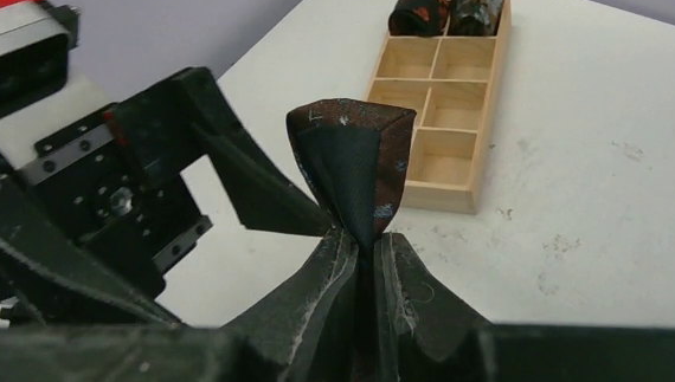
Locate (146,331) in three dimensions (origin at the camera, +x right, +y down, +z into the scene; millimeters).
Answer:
(-12, 9, 35)

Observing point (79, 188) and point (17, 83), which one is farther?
point (79, 188)

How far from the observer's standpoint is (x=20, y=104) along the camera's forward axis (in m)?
0.249

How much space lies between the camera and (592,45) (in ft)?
2.134

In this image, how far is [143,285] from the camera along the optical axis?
0.284 meters

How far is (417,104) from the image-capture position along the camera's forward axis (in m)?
0.663

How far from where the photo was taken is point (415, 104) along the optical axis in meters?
0.667

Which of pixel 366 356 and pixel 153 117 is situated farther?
pixel 153 117

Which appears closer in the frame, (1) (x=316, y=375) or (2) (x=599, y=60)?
(1) (x=316, y=375)

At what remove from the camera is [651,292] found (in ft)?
1.578

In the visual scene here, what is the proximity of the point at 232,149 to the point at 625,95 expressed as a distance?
52.1 cm

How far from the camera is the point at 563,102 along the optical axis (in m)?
0.622

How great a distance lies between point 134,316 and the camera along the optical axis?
225mm

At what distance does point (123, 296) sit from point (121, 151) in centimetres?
8.7

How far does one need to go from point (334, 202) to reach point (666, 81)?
619 mm

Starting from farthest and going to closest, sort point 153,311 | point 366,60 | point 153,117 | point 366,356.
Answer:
point 366,60
point 153,117
point 153,311
point 366,356

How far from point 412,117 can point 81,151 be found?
187 mm

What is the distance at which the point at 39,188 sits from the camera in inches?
9.84

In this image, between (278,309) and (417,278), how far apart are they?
0.029 meters

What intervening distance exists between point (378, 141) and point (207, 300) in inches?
21.51

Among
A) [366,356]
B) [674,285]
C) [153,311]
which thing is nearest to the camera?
[366,356]

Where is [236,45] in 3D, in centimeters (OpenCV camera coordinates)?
(-17.2, -25.1, 89.0)

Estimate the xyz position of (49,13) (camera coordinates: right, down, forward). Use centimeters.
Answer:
(-13.1, -8.1, 24.0)
